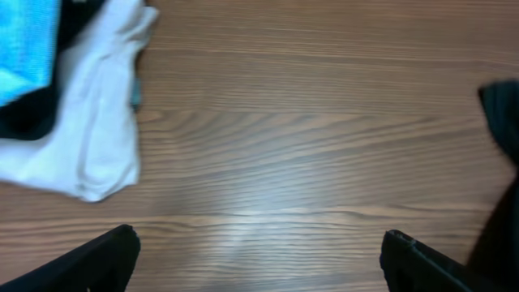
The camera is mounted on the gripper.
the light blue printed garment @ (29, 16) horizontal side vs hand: left
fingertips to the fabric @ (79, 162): 0.23 m
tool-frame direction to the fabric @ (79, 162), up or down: down
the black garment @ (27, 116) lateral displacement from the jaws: left by 0.19 m
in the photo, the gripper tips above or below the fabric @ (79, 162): below
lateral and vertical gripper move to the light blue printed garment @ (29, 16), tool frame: left by 0.17 m and up by 0.07 m
